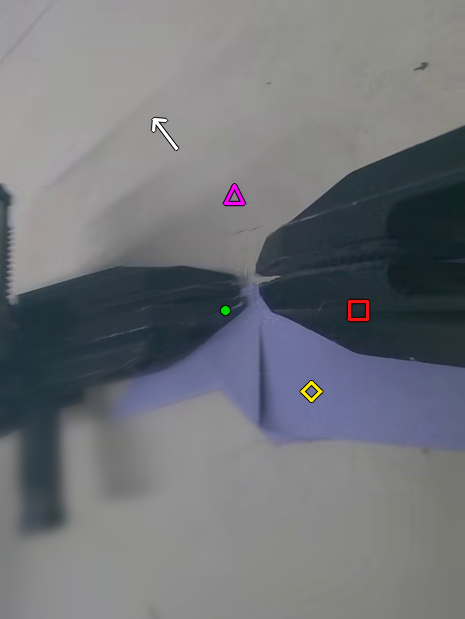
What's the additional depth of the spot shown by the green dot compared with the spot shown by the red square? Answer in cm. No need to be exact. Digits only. 5
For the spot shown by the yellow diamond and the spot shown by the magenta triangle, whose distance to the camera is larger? spot shown by the magenta triangle
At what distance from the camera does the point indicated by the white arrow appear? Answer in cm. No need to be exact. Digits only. 17
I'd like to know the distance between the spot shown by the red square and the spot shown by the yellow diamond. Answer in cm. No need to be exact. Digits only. 5
